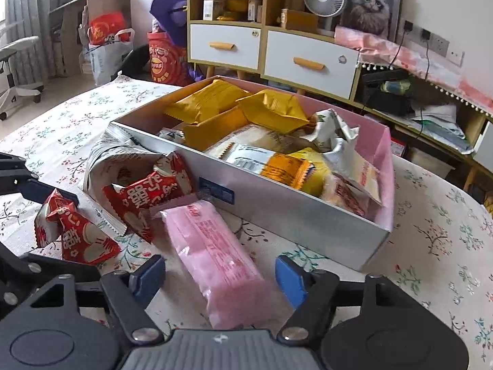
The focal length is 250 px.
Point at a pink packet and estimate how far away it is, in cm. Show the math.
Location: (218, 262)
Opposite edges: (192, 276), (245, 250)
Size in pixels = sqrt((245 - 192)**2 + (276 - 250)**2) = 59 px
Actual size ~ 3.1 cm
Depth = focal length * actual size / size in pixels = 250 * 3.1 / 59 = 13.1 cm
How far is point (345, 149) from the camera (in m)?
0.195
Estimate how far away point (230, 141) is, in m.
0.234
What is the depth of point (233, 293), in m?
0.114
